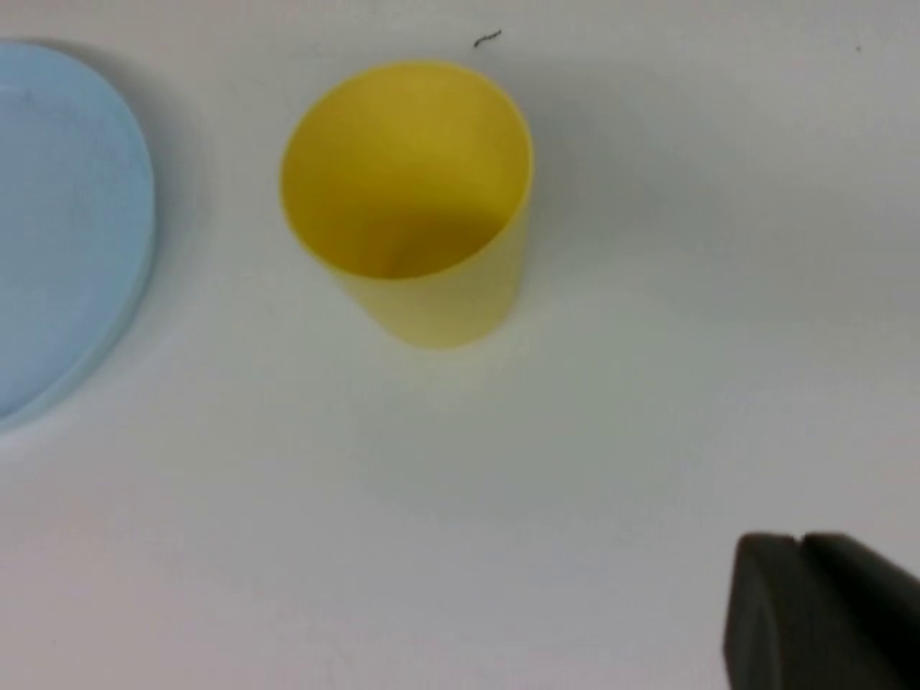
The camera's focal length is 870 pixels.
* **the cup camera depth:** 33.0 cm.
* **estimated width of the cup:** 7.5 cm.
